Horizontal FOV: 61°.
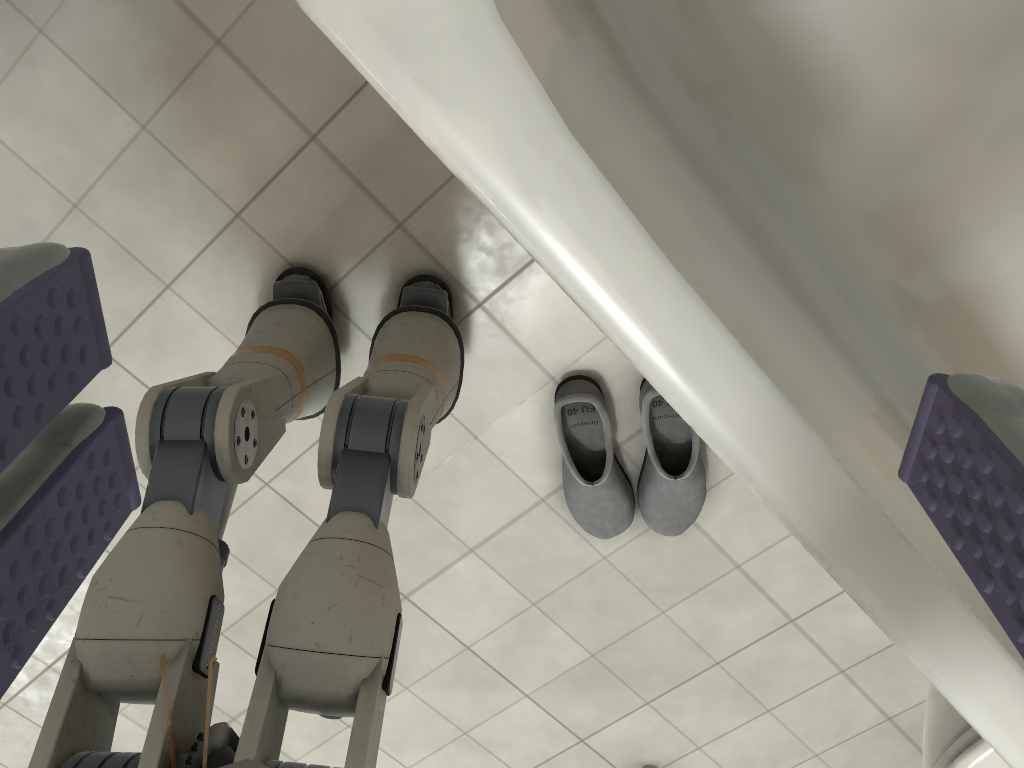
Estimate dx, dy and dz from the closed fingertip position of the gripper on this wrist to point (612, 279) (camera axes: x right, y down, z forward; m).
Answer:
(0.030, -0.034, 0.128)

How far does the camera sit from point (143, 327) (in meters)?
1.215

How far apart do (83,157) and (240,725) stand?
1040 millimetres

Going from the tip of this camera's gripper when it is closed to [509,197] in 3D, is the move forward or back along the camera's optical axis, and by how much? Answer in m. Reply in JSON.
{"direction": "forward", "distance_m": 0.118}

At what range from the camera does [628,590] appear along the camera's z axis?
1.410 m

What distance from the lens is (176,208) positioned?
1.131m

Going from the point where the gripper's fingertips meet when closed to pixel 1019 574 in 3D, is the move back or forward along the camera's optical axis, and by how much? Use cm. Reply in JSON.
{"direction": "back", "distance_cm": 2.9}

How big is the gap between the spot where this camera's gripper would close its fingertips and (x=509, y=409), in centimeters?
112.4

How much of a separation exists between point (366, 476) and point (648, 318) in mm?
541

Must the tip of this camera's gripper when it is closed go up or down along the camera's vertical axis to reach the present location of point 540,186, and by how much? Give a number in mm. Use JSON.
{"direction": "up", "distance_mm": 59}

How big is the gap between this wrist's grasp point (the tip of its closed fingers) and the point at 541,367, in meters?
1.090

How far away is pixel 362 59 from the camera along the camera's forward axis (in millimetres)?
234

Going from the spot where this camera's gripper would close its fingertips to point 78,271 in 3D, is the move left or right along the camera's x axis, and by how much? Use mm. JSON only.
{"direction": "left", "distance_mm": 60}

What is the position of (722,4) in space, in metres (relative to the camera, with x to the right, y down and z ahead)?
(0.084, -0.151, 0.347)

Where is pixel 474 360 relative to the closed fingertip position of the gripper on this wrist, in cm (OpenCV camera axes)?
(-5.3, -3.6, 108.8)

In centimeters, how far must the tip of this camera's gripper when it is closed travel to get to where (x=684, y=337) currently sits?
14.8

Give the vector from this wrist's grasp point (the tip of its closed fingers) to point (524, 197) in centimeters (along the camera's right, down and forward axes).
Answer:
(0.3, -5.6, 11.7)

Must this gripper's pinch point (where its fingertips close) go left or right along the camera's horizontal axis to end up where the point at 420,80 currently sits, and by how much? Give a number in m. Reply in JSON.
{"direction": "left", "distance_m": 0.025}

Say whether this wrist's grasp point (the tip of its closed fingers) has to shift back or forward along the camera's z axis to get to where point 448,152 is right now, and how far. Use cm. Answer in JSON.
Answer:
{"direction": "forward", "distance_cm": 11.2}

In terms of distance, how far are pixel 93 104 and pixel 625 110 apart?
966mm
